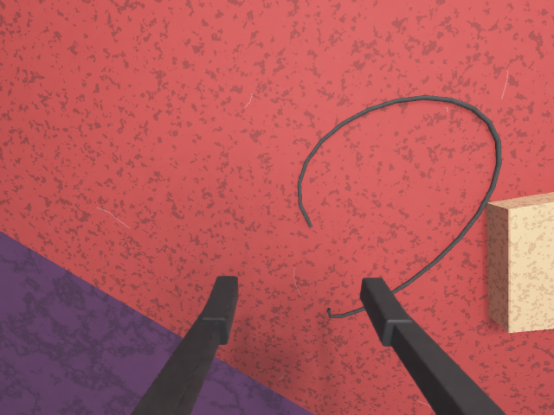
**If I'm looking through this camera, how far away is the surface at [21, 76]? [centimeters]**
around 22.2 cm

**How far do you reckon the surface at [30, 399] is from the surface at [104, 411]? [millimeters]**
around 463 mm

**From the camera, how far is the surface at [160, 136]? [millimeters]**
around 223 mm

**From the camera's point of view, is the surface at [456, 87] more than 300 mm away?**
no

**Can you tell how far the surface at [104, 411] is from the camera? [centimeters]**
around 145.8 cm

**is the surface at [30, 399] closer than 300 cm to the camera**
yes

